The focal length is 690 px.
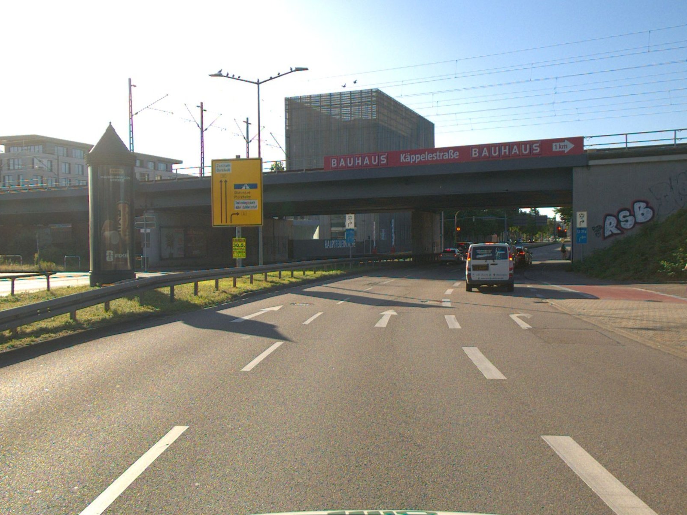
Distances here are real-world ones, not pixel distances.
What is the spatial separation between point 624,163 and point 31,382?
38.6m

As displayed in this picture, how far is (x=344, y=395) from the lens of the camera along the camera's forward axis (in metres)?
7.80

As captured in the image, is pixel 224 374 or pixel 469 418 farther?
pixel 224 374

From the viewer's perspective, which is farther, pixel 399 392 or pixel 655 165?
pixel 655 165

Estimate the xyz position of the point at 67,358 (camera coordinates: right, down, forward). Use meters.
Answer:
(-4.06, 1.41, 10.22)

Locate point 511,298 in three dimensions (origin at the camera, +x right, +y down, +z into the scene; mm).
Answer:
(6321, 1458, 26058)

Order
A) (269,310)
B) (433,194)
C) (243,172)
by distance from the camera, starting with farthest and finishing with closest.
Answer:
(433,194) > (243,172) > (269,310)

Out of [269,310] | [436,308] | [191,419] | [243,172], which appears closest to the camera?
[191,419]

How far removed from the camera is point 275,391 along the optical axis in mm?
7951

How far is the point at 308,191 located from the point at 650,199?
24.3 m

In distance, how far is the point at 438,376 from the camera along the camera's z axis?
30.4 feet

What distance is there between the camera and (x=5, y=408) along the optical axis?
6850 mm

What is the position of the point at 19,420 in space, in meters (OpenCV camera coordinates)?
(-3.03, 1.45, 6.50)

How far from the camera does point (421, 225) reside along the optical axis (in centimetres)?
6864

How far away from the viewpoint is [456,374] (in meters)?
9.38

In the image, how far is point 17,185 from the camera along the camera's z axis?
6616cm

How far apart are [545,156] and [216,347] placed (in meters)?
35.1

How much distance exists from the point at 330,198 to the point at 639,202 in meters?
21.9

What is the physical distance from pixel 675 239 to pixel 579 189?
8615mm

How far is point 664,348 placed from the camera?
12.2 metres

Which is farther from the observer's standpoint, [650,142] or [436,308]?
[650,142]

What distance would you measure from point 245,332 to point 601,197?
3216cm

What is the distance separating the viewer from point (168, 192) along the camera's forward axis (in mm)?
57093
